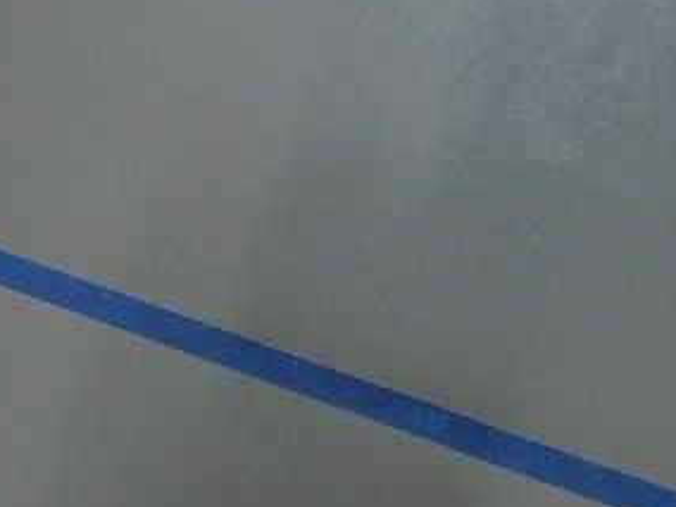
How far apart, point to point, are pixel <74, 198> and pixel <343, 127> (cm)? 8.2
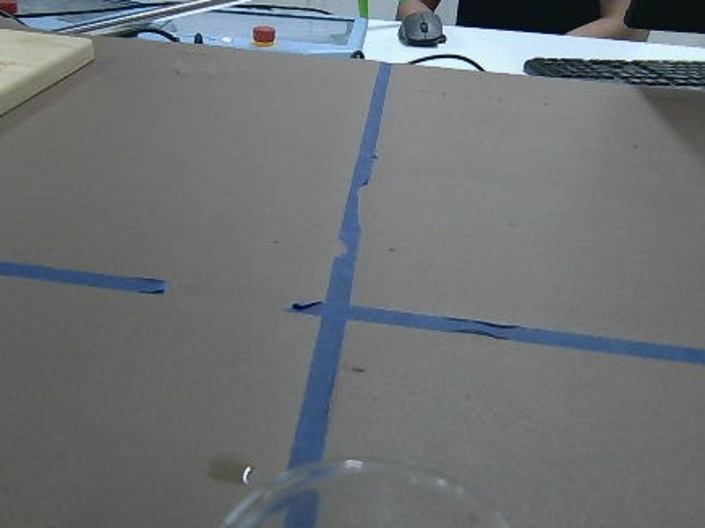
How far apart, point to point, are pixel <219, 447> and pixel <190, 272> (cm)? 10.9
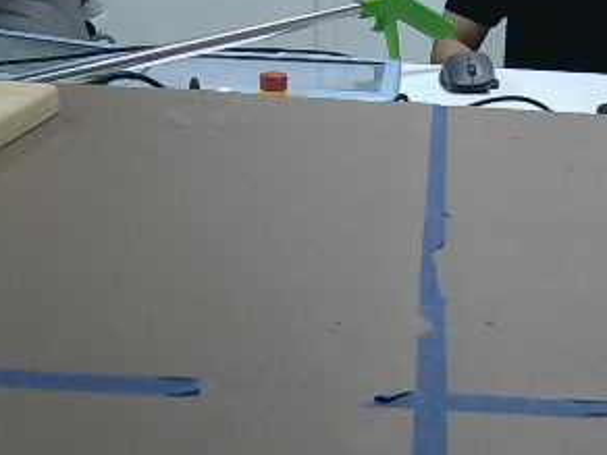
How far apart, point to point, are pixel <391, 169> and pixel <40, 146> (cm)? 19.2
